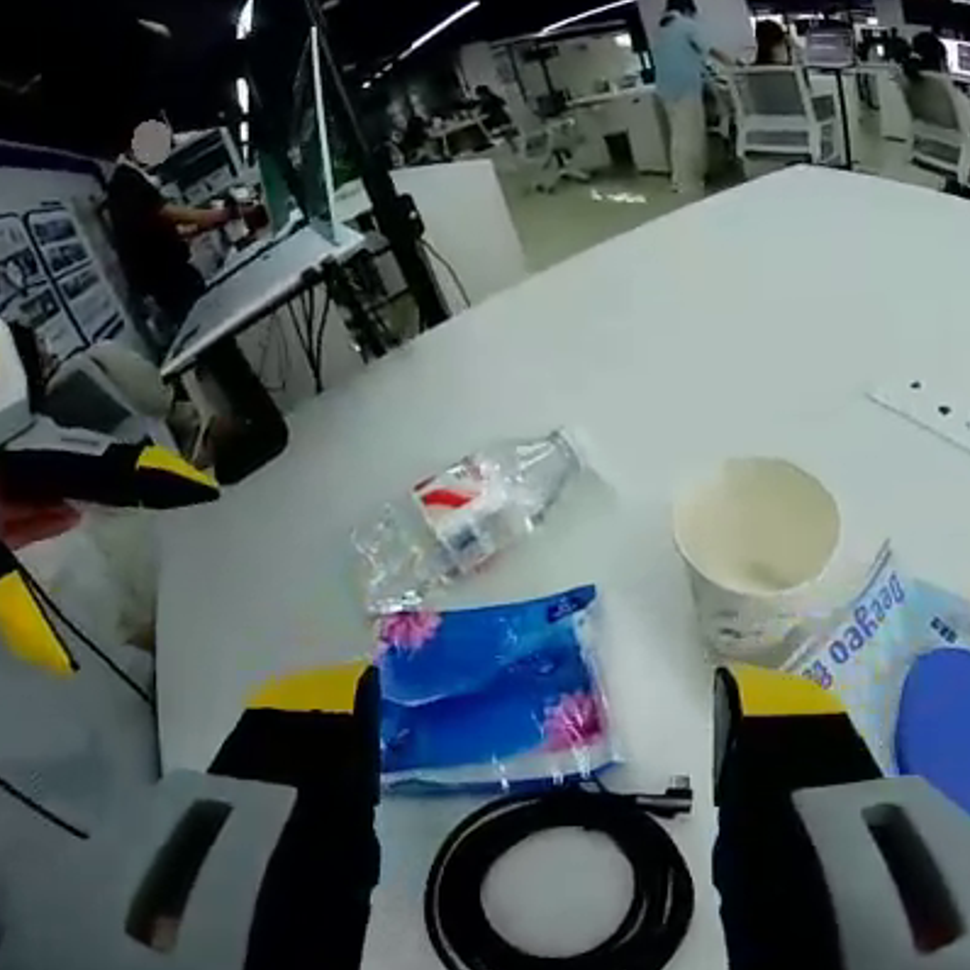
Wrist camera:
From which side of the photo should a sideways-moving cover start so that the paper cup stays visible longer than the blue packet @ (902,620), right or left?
right
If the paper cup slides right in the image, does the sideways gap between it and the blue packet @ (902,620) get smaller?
yes
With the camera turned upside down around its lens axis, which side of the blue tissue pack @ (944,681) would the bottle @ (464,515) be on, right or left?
right
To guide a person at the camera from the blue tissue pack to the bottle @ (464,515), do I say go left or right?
left
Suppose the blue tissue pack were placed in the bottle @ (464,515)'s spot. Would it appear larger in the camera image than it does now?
no
